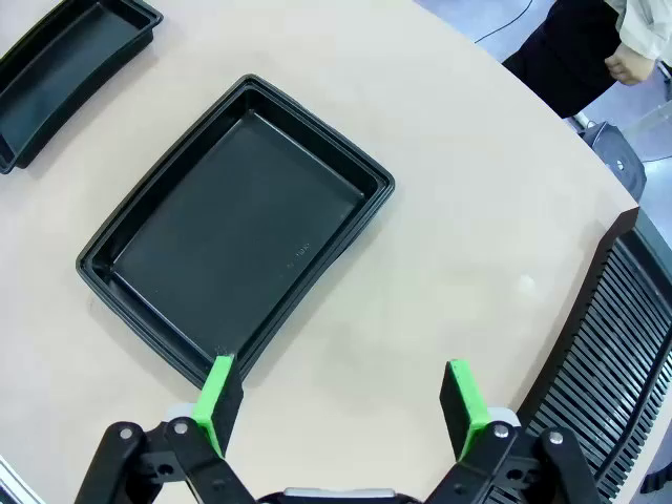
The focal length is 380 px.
Which is at a greater distance from the camera, the spot at 551,231 or the spot at 630,114?
Looks like the spot at 630,114.
Need the closer of the spot at 657,202 and the spot at 459,83 to the camera.
Should be the spot at 459,83.
What distance is the spot at 180,239 from the camera at? Roughly is fine.
Depth: 25cm.
please estimate depth for the spot at 488,78
Roughly is fine.
It's roughly 32cm from the lens.
